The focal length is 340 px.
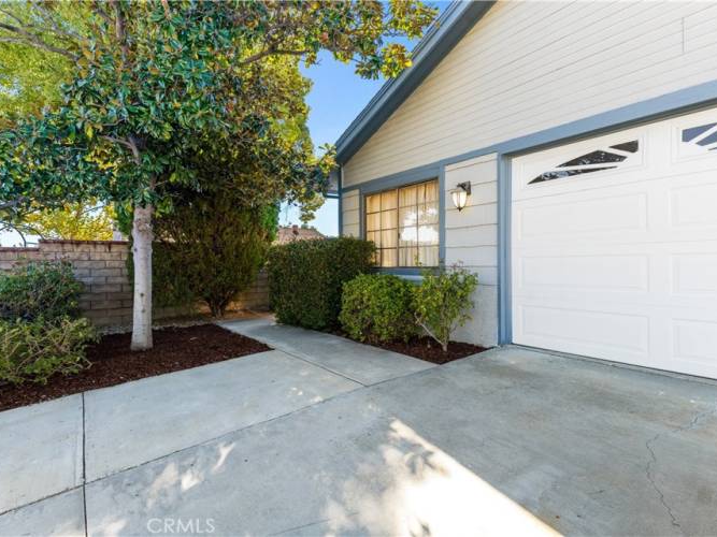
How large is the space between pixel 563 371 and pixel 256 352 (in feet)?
11.6

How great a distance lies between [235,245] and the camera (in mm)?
6521

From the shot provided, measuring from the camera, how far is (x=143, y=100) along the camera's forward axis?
3143mm

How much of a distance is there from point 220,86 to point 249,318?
4544mm

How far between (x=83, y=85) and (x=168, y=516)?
12.1 feet

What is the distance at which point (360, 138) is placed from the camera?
6.44 metres

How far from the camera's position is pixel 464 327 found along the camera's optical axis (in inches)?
197

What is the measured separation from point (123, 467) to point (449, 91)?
5.78 m

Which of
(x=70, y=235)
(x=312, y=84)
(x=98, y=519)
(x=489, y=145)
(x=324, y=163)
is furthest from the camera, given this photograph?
(x=70, y=235)

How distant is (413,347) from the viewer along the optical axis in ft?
15.4

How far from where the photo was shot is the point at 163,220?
232 inches

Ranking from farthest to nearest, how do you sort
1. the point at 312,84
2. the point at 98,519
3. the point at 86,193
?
the point at 312,84
the point at 86,193
the point at 98,519

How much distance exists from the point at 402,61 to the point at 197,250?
15.1 ft

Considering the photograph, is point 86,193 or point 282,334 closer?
point 86,193

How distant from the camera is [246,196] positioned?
18.1 ft

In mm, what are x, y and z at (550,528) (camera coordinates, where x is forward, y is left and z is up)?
(1637, -878, -1200)

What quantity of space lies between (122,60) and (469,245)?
468cm

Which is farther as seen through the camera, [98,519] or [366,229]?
[366,229]

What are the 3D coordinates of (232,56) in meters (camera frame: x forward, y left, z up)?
(3.80, 1.45, 2.43)

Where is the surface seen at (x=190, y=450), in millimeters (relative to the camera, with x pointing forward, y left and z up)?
(2157, 1101, -1188)

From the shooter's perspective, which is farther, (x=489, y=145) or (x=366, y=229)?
(x=366, y=229)

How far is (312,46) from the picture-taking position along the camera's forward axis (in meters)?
4.10

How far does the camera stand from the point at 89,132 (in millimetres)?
3041
